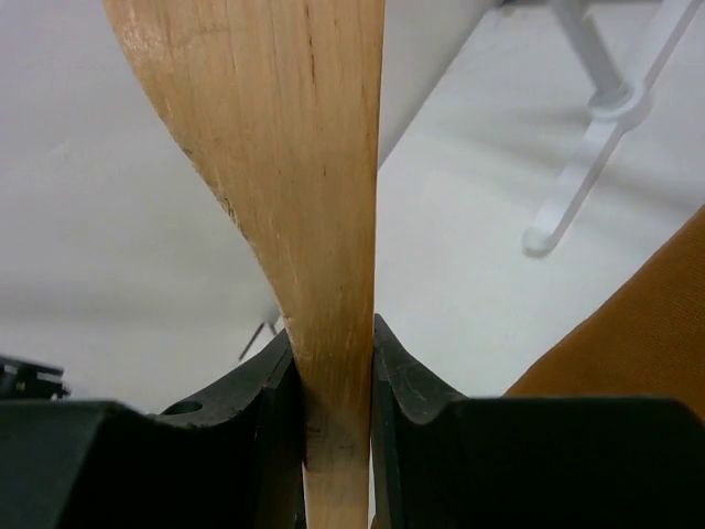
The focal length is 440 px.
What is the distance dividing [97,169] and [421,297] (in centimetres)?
50.1

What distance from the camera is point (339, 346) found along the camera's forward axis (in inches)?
4.11

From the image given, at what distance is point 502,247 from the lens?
532 mm

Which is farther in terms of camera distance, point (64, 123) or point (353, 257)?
point (64, 123)

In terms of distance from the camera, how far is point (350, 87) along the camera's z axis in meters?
0.076

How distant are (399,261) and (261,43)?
0.599m

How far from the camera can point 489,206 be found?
0.573 metres

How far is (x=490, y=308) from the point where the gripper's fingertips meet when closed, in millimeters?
398

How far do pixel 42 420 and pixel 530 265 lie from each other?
0.514 meters

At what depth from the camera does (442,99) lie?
745 mm

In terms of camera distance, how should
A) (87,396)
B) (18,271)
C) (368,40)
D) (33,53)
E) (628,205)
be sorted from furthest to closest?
1. (87,396)
2. (18,271)
3. (33,53)
4. (628,205)
5. (368,40)

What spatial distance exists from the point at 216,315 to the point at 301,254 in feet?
2.565

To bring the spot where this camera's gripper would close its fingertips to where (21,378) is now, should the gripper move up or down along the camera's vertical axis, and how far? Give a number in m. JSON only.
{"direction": "down", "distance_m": 0.091}

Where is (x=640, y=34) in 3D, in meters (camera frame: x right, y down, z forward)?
(0.336, -0.274, 0.506)

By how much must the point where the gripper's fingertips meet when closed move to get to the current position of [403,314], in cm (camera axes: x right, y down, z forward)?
(7.4, 4.6, 46.2)

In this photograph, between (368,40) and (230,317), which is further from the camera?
(230,317)

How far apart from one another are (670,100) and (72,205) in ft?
2.542

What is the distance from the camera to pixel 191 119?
7.1 centimetres

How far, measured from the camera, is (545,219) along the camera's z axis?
481 millimetres

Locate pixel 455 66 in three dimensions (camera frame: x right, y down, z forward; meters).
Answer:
(0.176, -0.350, 0.754)

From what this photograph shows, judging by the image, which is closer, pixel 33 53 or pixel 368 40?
pixel 368 40

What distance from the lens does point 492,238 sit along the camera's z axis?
1.797ft

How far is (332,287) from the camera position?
0.091 meters

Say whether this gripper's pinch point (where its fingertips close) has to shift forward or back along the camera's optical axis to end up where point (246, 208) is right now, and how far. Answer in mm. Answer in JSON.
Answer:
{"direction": "back", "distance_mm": 70}

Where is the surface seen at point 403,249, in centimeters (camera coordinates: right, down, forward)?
(7.5, -2.8, 66.5)

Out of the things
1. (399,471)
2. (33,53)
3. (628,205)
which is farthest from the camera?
(33,53)

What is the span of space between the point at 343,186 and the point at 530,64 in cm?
65.8
